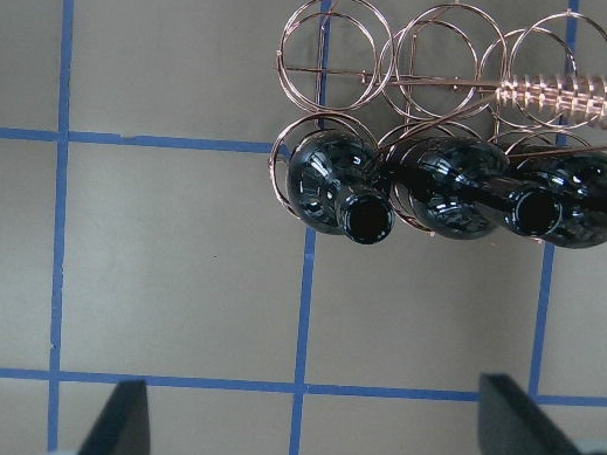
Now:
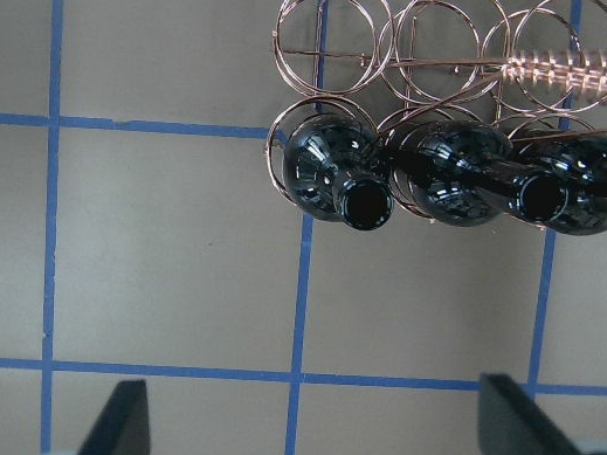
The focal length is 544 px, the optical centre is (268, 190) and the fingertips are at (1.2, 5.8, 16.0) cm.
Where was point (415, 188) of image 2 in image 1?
[416, 203]
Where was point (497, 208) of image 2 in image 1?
[495, 222]
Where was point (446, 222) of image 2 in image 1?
[445, 236]
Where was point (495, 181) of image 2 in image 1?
[492, 196]
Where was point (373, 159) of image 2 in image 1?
[374, 174]
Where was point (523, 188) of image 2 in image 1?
[518, 204]
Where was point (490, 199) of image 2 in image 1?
[488, 213]
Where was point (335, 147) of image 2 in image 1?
[337, 164]
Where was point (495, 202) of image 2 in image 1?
[492, 217]
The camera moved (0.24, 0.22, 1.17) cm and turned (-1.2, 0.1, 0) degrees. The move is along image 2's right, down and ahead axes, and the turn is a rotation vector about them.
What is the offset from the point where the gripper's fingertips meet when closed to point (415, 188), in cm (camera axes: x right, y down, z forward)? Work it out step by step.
Match in image 1: (416, 203)
Lens distortion: small
Corrected for the turn = (416, 203) rotated by (1.2, -0.1, 0) degrees = (415, 192)
Shift in y = 192 - 188 = 4 px, too small to triangulate
Estimated depth ≈ 36.3 cm
Right of the camera = (x - centre x) · depth / focal length = (415 - 268) · 36.3 / 544 = 9.8 cm
Down from the camera = (y - centre y) · depth / focal length = (188 - 190) · 36.3 / 544 = -0.1 cm
From the fingertips = (right, down, depth) - fingertips = (9.8, -0.1, 36.3) - (1.2, 5.8, 16.0) = (8.6, -5.9, 20.3) cm
If I closed now, would that point be between the fingertips? no
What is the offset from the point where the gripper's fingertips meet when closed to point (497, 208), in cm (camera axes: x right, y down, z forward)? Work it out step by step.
Match in image 1: (495, 222)
Lens distortion: small
Corrected for the turn = (495, 222) rotated by (1.2, -0.1, 0) degrees = (494, 211)
Shift in x = 494 - 497 = -3 px, too small to triangulate
Estimated depth ≈ 28.9 cm
Right of the camera = (x - centre x) · depth / focal length = (497 - 268) · 28.9 / 544 = 12.2 cm
Down from the camera = (y - centre y) · depth / focal length = (208 - 190) · 28.9 / 544 = 1.0 cm
From the fingertips = (right, down, depth) - fingertips = (12.2, 1.0, 28.9) - (1.2, 5.8, 16.0) = (11.0, -4.8, 12.9) cm
If I closed now, would that point be between the fingertips? no
